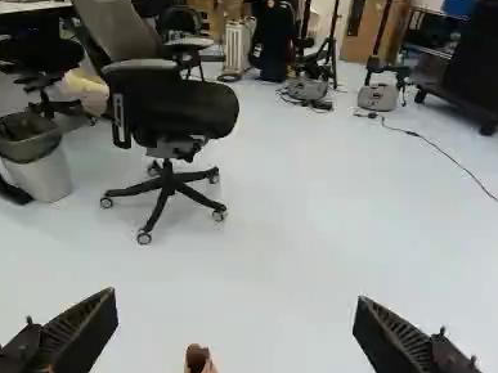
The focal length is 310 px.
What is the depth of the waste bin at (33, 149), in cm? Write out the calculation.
Physical size ≈ 49.8 cm
Edges: (10, 114), (63, 196)
Size in the image = √((63 − 10)² + (196 − 114)²) = 98 px
Distance = focal length × physical size ÷ size in the image = 310 × 49.8 ÷ 98 = 157.5 cm
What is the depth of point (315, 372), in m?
1.017
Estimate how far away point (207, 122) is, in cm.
127.3
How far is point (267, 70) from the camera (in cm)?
352.2
